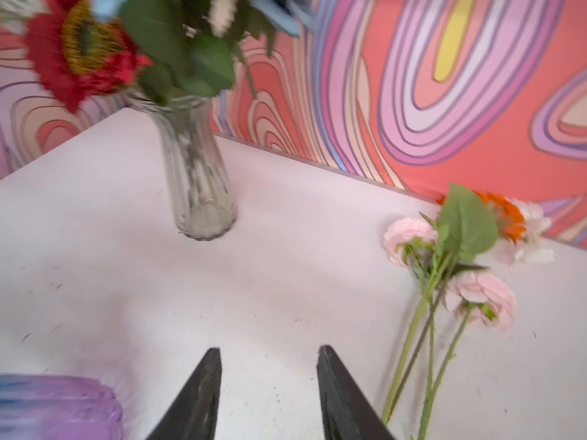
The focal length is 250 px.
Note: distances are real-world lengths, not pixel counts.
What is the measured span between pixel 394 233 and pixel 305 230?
0.454 ft

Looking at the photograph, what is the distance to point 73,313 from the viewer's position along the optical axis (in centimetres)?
30.0

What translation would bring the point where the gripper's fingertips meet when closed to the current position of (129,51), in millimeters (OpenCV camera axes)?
(-100, -153, 57)

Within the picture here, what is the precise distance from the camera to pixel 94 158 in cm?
49.6

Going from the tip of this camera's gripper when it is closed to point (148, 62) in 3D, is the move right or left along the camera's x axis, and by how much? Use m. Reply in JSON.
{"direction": "left", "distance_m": 0.087}

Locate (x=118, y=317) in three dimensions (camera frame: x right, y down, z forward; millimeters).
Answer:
(-231, 119, 303)

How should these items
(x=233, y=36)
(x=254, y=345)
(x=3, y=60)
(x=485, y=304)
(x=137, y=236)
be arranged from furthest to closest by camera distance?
1. (x=3, y=60)
2. (x=137, y=236)
3. (x=485, y=304)
4. (x=254, y=345)
5. (x=233, y=36)

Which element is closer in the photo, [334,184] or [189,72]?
[189,72]

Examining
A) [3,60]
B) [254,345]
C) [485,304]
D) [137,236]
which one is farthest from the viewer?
[3,60]

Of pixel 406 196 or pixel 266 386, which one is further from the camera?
pixel 406 196

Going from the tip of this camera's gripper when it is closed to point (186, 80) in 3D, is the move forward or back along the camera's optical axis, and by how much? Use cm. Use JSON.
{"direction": "forward", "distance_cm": 9.4}

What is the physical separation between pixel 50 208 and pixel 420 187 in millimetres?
700

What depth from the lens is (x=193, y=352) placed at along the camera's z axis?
28.9cm

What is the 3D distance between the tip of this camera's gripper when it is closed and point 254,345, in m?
0.23

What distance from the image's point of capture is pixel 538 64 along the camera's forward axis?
36.0cm

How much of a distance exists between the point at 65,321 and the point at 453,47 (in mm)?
639

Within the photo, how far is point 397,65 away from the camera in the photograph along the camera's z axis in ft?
1.36

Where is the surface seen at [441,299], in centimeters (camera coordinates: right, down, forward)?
(20.3, 10.3, 36.1)

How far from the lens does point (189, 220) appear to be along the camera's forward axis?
366 millimetres

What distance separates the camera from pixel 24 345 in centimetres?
27.1

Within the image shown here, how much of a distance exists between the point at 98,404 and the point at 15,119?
1.984 feet

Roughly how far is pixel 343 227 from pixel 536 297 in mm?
281

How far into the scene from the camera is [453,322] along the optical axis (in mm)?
350

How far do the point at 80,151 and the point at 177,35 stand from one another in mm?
541

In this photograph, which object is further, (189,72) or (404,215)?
(404,215)

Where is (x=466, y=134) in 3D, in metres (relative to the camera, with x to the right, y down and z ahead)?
(0.287, -0.133, 0.440)

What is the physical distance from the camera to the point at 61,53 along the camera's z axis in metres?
0.16
